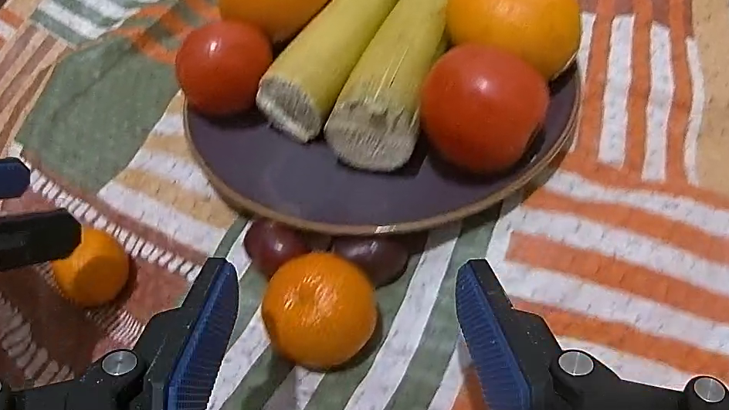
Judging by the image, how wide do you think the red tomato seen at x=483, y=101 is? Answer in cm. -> Somewhere near 4.5 cm.
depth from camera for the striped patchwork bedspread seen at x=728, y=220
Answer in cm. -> Maybe 15.3 cm.
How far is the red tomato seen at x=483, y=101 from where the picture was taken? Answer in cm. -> Approximately 15.9 cm.
